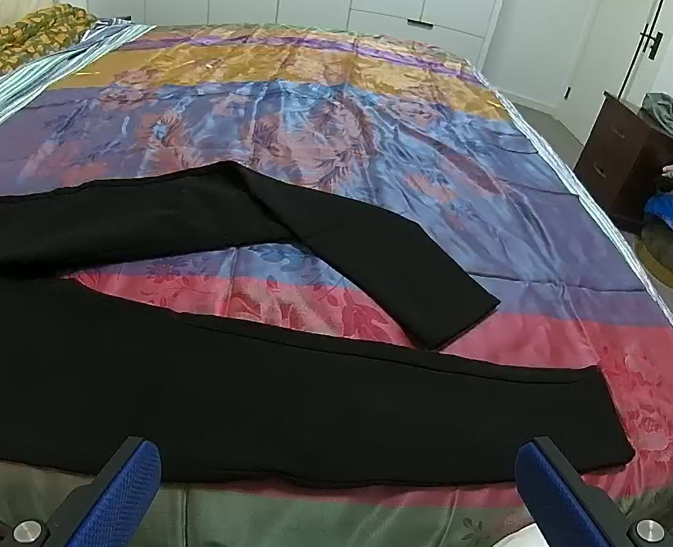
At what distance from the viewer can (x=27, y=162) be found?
1.880ft

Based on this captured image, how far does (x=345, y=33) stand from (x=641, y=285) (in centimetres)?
148.0

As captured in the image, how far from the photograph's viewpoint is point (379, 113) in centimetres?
83.1

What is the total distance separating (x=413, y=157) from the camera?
0.697 meters

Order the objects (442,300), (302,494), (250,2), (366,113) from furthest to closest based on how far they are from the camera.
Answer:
1. (250,2)
2. (366,113)
3. (442,300)
4. (302,494)

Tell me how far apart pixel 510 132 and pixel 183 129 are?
2.280 ft

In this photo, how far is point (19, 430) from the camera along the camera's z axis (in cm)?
25.0

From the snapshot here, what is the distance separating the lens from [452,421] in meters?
0.328

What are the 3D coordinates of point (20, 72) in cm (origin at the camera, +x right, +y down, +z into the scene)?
(-99.2, -67.4, 93.4)

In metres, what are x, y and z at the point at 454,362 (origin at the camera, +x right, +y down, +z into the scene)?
(0.111, 0.082, 0.374)

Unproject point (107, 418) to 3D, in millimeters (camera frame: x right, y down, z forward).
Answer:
(-181, 110, 279)

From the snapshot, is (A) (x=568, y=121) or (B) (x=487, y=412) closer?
(B) (x=487, y=412)

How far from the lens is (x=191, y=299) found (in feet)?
1.296

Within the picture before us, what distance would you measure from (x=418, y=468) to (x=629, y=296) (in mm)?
422

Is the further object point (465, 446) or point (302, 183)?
point (302, 183)

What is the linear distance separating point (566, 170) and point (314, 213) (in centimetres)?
57.5

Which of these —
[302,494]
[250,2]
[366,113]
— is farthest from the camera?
[250,2]

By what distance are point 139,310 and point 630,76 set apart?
2.774 m

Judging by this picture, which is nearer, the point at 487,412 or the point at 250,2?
the point at 487,412

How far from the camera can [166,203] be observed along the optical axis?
0.503m

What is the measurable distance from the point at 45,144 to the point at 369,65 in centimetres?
90.7

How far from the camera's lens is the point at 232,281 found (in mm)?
421

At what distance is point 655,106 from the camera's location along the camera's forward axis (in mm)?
1404
